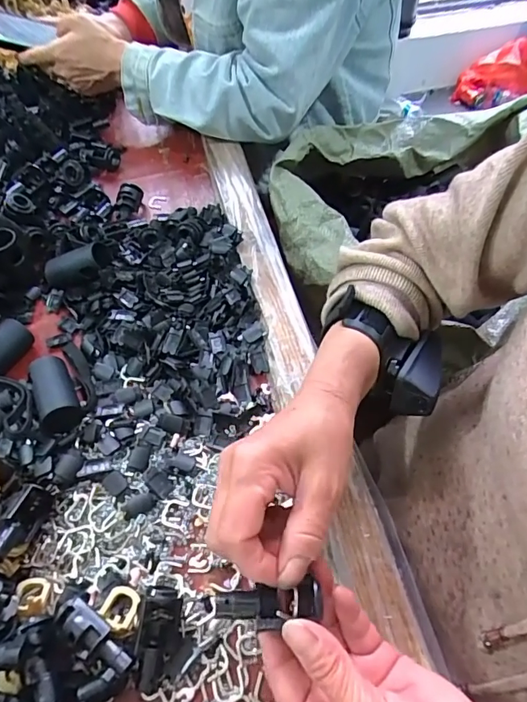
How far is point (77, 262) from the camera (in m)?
0.43
